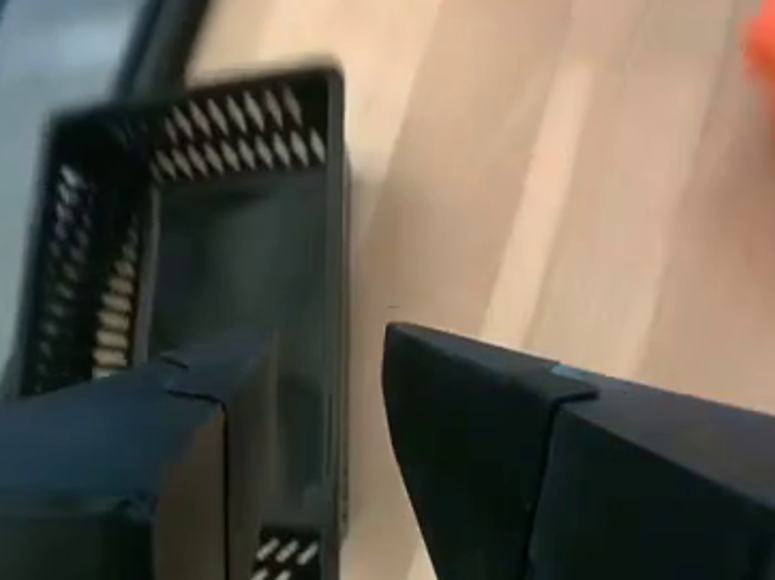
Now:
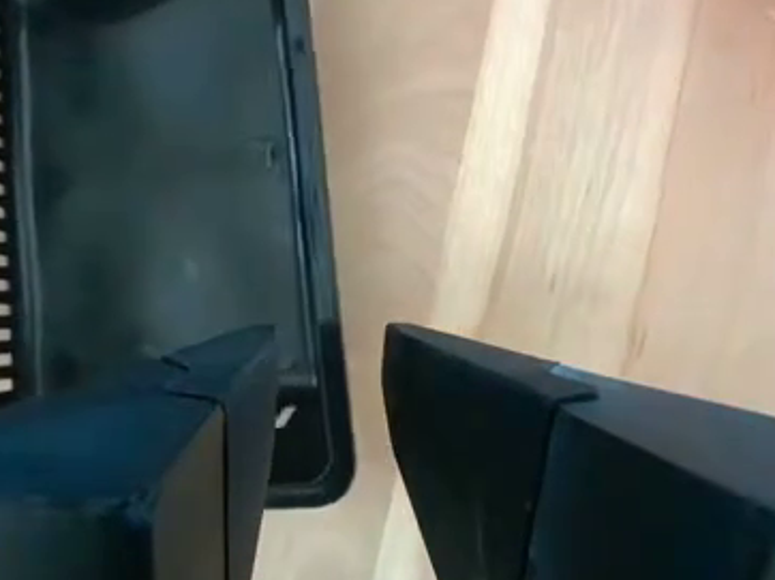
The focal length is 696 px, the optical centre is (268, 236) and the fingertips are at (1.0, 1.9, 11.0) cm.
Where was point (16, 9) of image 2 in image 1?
[151, 207]
